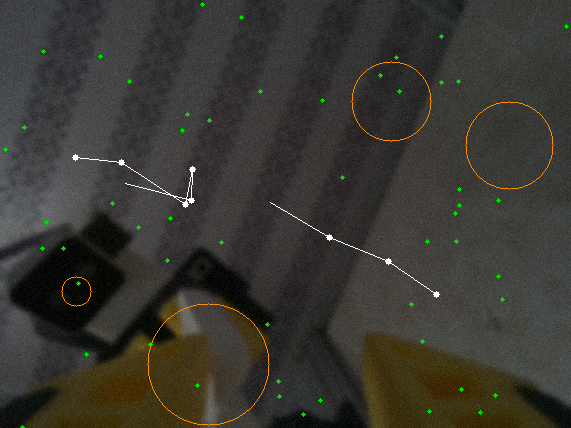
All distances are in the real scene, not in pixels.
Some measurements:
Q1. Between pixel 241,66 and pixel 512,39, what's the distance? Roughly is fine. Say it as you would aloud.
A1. Seventeen inches

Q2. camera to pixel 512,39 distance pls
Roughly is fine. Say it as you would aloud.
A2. Twenty inches

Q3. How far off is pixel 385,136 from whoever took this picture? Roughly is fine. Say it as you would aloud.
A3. Twenty-nine inches

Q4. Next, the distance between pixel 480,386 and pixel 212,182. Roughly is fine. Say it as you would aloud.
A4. Twenty-five inches

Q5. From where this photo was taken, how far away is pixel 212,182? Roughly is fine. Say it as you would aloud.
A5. Twenty-seven inches

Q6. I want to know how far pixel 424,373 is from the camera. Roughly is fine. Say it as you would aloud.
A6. Three inches

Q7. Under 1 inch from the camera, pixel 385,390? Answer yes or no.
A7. No

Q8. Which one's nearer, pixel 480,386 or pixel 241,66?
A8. Pixel 480,386

